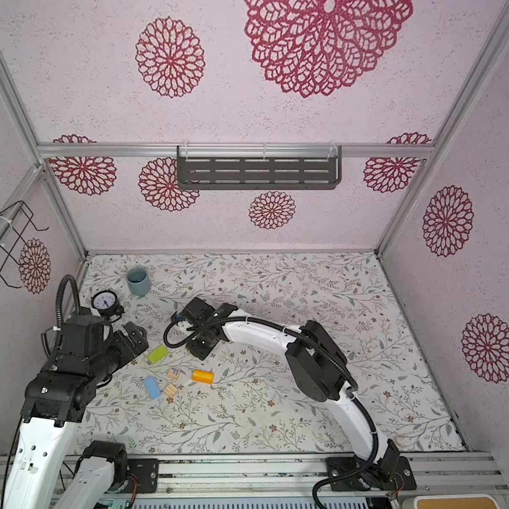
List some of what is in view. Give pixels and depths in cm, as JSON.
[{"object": "teal ceramic cup", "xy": [139, 281], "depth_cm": 105.6}, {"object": "natural grooved wood cube", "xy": [170, 390], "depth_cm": 87.9}, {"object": "orange cylinder block", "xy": [207, 377], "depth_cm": 90.4}]
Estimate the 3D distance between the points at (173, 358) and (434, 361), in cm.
81.9
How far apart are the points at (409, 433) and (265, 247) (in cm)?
76.6
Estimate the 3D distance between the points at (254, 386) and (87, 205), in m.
0.828
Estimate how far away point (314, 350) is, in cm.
63.2
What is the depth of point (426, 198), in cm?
103.1
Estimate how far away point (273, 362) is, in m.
0.951
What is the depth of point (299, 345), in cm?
57.0
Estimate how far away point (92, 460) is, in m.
0.635
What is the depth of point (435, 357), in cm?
98.9
